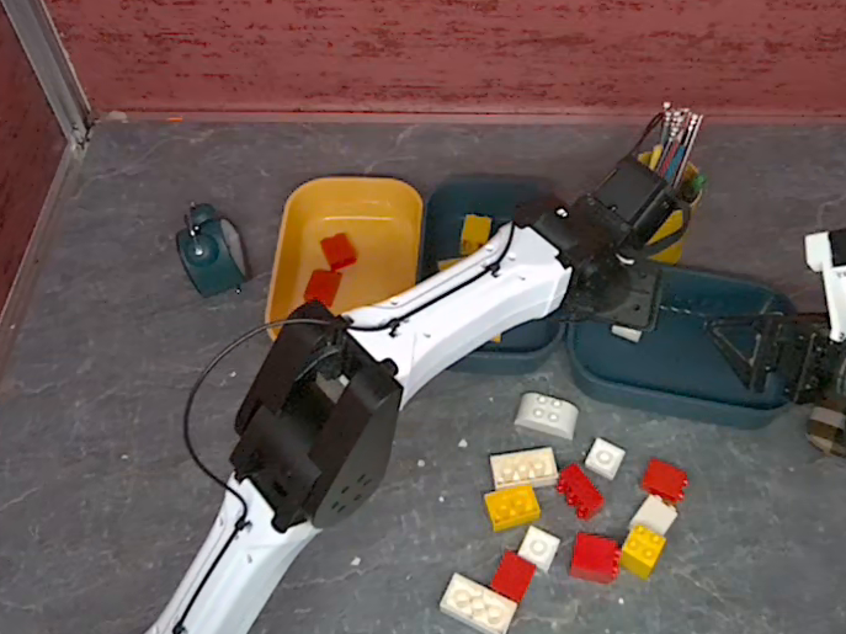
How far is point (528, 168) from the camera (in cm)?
120.8
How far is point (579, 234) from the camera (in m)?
0.70
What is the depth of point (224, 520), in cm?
61.1
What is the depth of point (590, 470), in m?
0.92
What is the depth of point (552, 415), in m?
0.94
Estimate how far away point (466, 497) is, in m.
0.90
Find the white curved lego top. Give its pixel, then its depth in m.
(537, 410), 0.944 m
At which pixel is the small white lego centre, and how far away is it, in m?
(538, 545), 0.863 m
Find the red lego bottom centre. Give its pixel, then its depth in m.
(511, 577), 0.840 m
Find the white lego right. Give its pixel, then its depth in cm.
(655, 512), 88.3 cm
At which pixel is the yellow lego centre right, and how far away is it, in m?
(515, 506), 0.890 m
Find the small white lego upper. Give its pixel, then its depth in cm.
(602, 456), 92.7 cm
